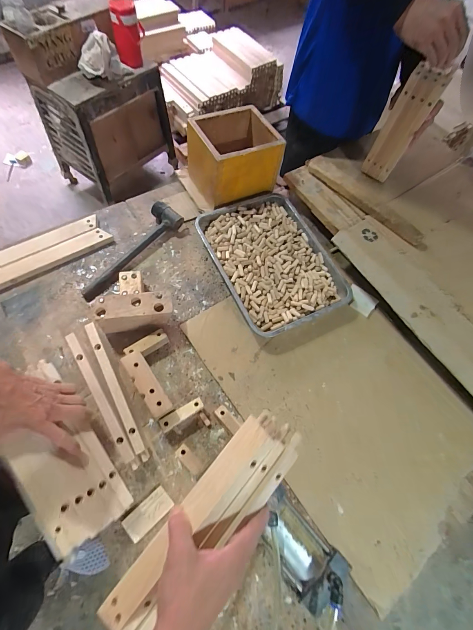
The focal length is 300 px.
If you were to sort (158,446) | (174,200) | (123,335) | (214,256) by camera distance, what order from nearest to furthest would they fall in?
(158,446) < (123,335) < (214,256) < (174,200)

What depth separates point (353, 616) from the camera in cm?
53.2

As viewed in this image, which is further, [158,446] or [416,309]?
[416,309]

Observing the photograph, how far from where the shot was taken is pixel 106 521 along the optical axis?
499 mm

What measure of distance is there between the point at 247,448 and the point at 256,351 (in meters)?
0.346

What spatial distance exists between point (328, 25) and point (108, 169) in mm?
1164

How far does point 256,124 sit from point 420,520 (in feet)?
3.331

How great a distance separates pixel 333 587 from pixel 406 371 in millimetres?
466

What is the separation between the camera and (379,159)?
32.49 inches

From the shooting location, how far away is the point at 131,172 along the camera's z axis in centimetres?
176.1

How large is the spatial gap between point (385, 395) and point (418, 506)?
222 mm

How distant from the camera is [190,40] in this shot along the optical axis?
1.892m

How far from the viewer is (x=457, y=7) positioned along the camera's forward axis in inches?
20.82

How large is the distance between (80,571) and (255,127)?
4.876ft

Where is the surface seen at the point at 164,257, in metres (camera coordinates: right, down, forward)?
(-0.191, -0.153, 0.802)

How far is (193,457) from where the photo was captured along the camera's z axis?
1.953ft

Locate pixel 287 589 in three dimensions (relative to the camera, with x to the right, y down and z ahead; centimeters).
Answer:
(9.1, 49.2, 53.8)

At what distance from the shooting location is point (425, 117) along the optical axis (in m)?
0.695

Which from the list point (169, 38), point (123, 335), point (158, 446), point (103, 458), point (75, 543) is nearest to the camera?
point (75, 543)

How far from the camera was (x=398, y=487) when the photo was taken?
62.7 cm

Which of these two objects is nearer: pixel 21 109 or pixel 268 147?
pixel 268 147

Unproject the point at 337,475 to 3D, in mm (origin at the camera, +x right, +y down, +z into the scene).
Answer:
(208, 331, 619)
